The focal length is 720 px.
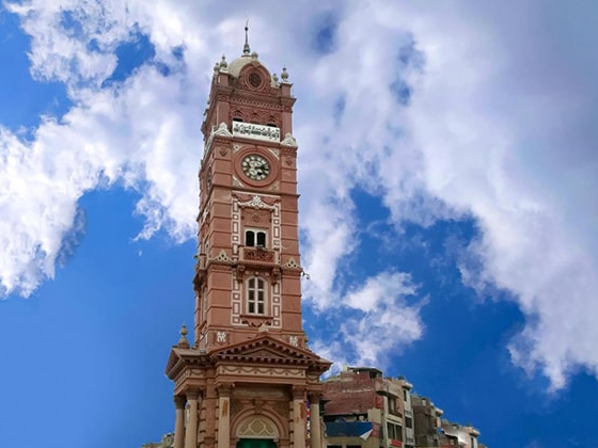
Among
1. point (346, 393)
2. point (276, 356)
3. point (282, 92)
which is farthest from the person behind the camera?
point (346, 393)

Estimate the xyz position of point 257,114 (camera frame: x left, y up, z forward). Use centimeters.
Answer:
(267, 709, 4664)

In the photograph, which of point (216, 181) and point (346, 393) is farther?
point (346, 393)

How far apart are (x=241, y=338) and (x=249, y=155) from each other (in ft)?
38.3

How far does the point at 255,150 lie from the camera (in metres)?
45.3

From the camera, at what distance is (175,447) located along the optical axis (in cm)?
4000

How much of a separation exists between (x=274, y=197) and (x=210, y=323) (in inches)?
355

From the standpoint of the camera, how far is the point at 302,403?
39.4 m

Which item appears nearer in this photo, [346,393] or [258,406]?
[258,406]

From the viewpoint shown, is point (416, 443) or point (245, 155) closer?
point (245, 155)

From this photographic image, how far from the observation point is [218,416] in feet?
126

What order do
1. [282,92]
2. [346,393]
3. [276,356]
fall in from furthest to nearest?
[346,393] > [282,92] > [276,356]

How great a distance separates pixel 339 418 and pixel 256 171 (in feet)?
94.2

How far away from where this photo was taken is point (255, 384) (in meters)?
39.2

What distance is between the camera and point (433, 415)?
71806 millimetres

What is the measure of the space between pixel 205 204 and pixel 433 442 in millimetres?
37203

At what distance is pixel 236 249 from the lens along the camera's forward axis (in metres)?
42.5

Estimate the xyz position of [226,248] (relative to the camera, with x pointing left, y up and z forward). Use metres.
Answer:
(4.25, -1.41, 42.36)

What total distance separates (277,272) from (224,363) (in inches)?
257

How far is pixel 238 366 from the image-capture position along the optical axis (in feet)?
128

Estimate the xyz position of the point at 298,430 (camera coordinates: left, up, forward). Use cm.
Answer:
(4, -1110, 3884)

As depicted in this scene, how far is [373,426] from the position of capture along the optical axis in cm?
6073

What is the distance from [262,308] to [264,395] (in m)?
5.02
